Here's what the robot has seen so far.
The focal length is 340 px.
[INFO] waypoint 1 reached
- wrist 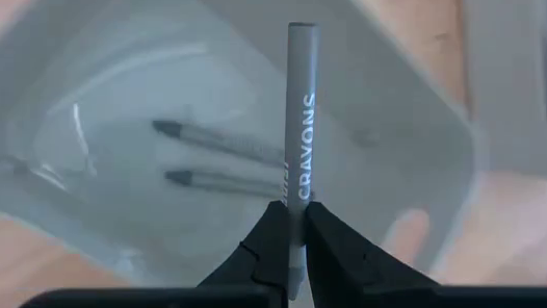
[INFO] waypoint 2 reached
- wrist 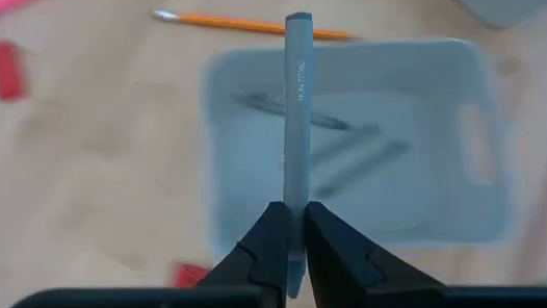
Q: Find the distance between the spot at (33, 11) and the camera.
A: 28.3 centimeters
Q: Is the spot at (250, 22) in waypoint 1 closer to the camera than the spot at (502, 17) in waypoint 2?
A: yes
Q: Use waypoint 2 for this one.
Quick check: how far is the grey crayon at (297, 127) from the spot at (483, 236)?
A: 21.1 centimeters
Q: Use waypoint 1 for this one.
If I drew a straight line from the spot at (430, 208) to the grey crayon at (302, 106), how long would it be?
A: 20.9 centimeters
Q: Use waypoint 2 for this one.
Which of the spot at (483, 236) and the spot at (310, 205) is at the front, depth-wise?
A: the spot at (310, 205)
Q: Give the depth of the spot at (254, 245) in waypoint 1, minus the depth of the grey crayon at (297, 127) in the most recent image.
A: -2.5 centimeters
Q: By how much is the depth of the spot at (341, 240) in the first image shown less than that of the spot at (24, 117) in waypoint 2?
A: 19.2 centimeters
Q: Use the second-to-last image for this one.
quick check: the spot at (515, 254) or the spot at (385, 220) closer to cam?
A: the spot at (385, 220)
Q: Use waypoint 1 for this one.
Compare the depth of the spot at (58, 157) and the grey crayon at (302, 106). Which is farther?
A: the spot at (58, 157)
